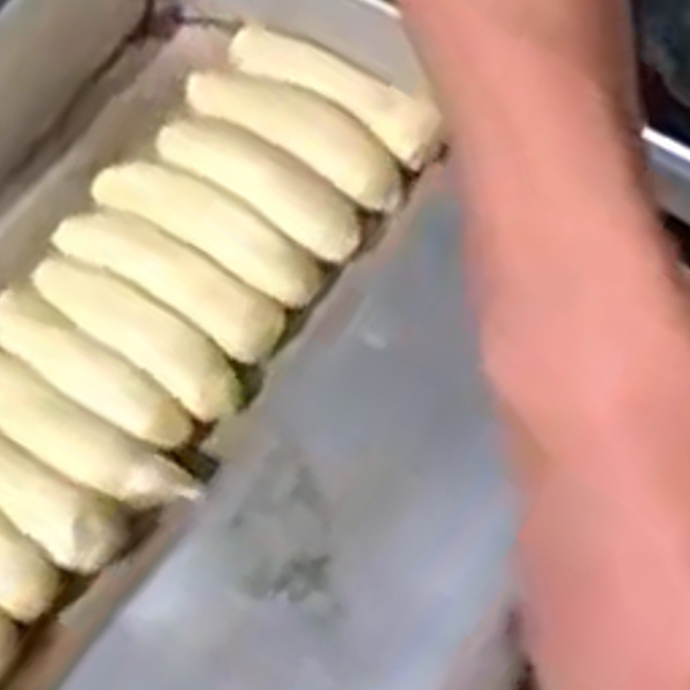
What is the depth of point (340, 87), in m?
0.570
